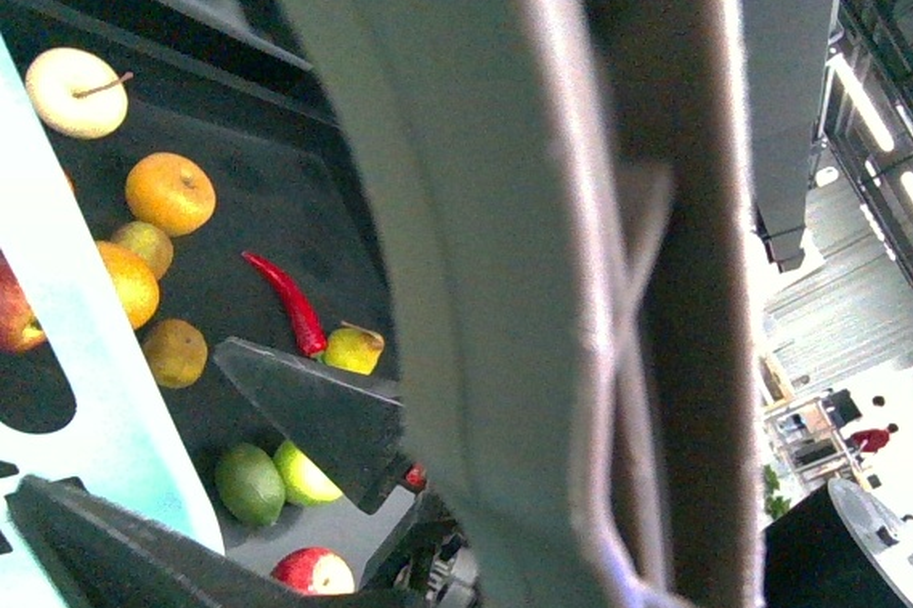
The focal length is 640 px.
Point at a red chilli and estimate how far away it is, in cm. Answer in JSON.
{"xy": [289, 304], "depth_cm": 72.0}
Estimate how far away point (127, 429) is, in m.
0.21
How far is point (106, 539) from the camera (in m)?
0.10
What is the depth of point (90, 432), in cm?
20.1
